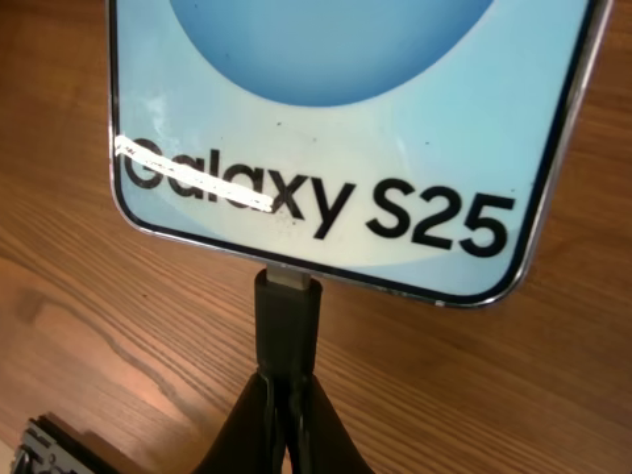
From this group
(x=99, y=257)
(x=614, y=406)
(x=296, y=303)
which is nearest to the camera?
(x=296, y=303)

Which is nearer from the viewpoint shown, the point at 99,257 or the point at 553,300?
the point at 553,300

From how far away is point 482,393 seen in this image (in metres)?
0.368

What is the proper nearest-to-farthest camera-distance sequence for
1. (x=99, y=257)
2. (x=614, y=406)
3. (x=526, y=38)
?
(x=526, y=38)
(x=614, y=406)
(x=99, y=257)

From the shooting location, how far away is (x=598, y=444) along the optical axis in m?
0.344

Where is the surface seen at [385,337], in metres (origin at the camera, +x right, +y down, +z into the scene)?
(0.062, 0.091, 0.393)

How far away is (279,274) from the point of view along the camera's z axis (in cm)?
8.5

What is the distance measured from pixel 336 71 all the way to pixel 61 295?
539mm

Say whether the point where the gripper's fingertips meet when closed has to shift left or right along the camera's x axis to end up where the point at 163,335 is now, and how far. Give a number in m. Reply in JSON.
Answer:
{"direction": "left", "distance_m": 0.157}

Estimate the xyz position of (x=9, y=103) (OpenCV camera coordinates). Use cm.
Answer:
(-42.4, -18.5, 55.6)

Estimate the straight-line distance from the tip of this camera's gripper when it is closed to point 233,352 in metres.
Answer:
0.352

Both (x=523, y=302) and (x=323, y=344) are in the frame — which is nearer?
(x=523, y=302)

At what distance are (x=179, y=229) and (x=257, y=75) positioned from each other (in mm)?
31

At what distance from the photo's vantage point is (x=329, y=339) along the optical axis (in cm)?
40.5

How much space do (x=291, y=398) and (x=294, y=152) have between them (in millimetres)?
48

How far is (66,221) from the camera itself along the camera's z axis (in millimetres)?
504

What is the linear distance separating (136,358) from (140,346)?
1.4 cm

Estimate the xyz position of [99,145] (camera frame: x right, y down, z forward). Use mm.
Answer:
(-267, -113, 505)

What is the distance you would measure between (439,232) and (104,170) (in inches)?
20.49

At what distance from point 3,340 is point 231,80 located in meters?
0.605

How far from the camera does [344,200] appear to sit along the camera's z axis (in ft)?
0.216

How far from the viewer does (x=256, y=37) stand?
0.064 metres

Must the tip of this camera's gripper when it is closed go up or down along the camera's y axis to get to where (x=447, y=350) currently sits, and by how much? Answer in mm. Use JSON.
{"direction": "down", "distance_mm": 64}

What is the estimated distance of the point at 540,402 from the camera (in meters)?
0.357

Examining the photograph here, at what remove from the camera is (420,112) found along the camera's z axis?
0.059 m

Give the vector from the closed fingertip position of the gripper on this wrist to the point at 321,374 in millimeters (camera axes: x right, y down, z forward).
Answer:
(12, 95, 309)
